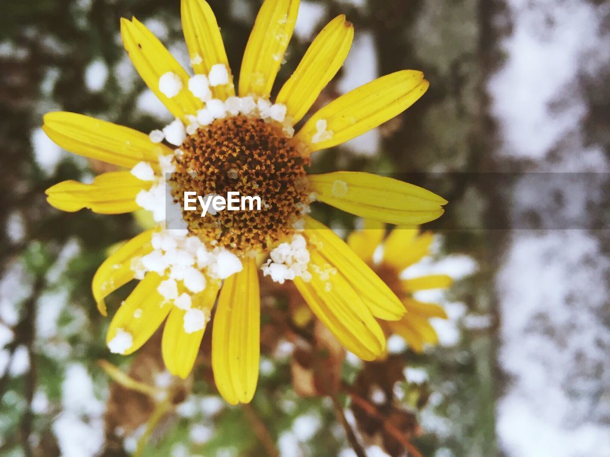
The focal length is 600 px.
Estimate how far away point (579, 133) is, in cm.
10.1
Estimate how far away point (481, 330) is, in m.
0.10
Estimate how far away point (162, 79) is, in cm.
8.0
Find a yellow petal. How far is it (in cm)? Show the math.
Pixel: (237, 336)
Endpoints: (233, 404), (243, 259)
Span in the image = √((243 − 233)² + (404 − 259)²) = 145 px
True span ≈ 2.0 cm
Distance from the camera = focal length × true span ÷ span in the image = 600 × 2.0 ÷ 145 = 8.3 cm
